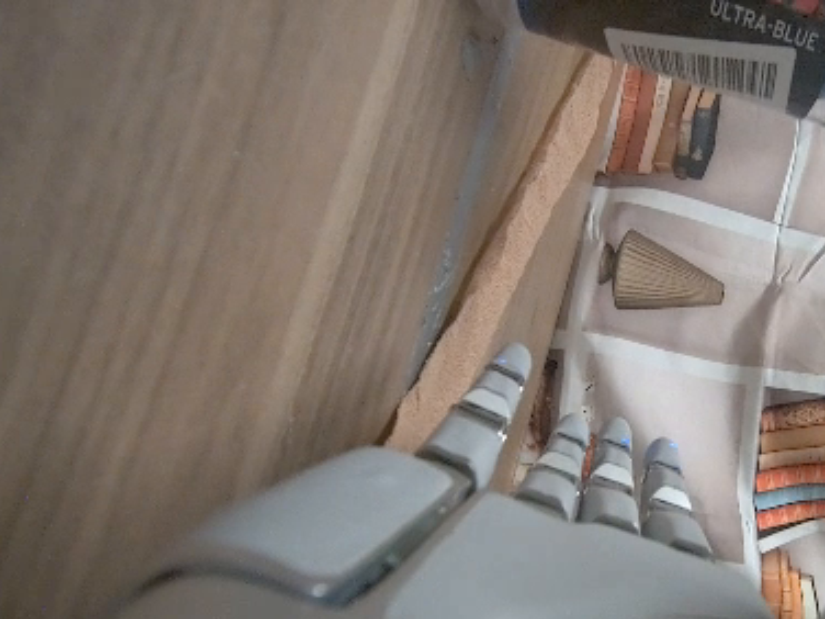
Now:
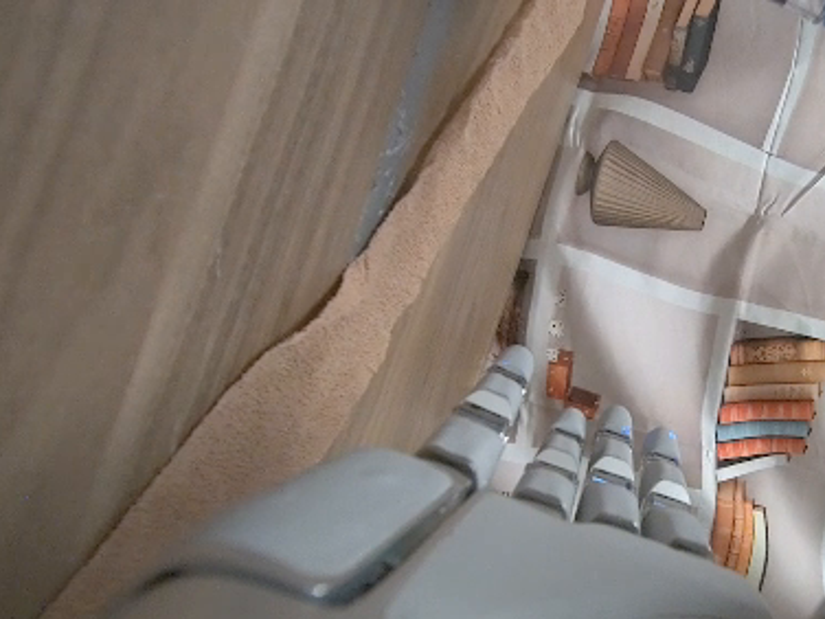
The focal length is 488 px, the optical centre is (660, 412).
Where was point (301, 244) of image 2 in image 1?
[361, 391]
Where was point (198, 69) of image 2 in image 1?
[279, 264]
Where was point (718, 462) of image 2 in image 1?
[759, 532]
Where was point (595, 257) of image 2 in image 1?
[621, 341]
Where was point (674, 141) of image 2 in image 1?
[688, 224]
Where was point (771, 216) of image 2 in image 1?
[788, 283]
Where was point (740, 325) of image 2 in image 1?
[768, 392]
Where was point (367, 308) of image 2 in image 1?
[418, 434]
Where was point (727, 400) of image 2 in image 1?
[762, 468]
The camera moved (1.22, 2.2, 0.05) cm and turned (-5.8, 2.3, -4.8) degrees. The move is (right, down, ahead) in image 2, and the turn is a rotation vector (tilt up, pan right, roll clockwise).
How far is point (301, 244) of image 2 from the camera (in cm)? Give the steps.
In image 1: (361, 391)
Lens distortion: small, but non-square pixels can throw off triangulation
Depth: about 18.4 cm
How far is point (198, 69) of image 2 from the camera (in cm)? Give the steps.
In image 1: (279, 264)
Lens distortion: small, but non-square pixels can throw off triangulation
Depth: about 12.7 cm
